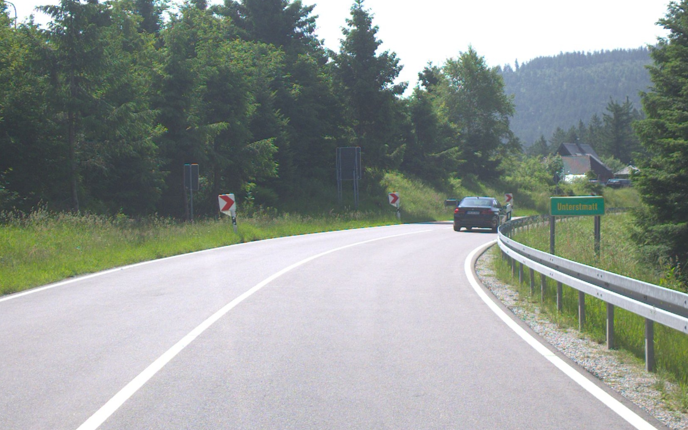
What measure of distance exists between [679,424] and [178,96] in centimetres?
4952

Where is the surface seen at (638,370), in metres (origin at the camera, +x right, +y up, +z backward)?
(2.69, -1.41, -13.21)

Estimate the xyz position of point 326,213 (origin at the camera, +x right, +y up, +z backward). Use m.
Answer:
(-0.80, 0.09, -66.66)

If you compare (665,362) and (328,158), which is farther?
(328,158)

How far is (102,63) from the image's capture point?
46.3 m

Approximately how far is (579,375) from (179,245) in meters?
24.8

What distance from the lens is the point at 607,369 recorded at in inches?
518

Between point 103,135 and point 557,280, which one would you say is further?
point 103,135

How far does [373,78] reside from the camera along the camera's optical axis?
77507 millimetres

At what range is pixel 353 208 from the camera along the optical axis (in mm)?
69591

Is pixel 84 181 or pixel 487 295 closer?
pixel 487 295

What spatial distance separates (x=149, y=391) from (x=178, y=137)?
47.1 meters

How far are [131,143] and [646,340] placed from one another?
112ft

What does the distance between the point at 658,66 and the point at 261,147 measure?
24.4m

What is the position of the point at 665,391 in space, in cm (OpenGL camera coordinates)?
(262, -143, -1174)

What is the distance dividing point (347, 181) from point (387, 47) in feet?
26.8

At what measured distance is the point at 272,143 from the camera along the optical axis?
6331 cm

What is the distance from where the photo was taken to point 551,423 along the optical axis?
31.8 feet

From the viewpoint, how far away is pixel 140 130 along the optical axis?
46641 mm

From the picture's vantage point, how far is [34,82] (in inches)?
1775

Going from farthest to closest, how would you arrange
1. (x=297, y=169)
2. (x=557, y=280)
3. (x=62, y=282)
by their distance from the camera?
(x=297, y=169) > (x=62, y=282) > (x=557, y=280)

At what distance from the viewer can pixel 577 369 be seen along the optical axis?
1283cm

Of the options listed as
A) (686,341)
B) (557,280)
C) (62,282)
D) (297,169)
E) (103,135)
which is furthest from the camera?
(297,169)
